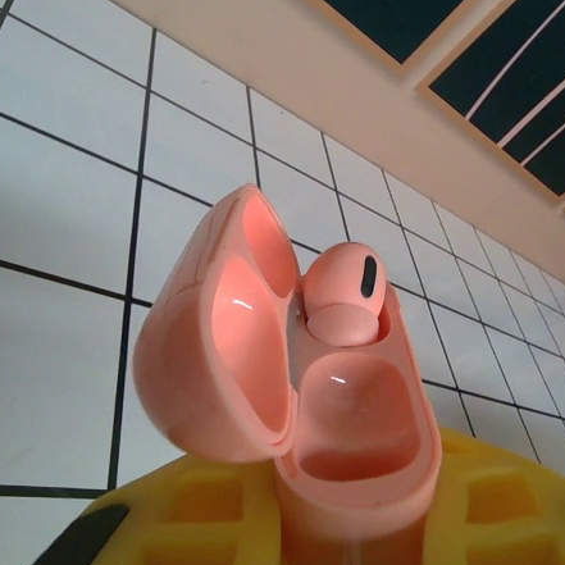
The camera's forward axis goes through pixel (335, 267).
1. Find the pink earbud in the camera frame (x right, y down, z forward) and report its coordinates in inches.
0.1, 0.1, 3.4
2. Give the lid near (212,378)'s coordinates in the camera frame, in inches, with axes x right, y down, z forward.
-0.5, 0.5, 2.2
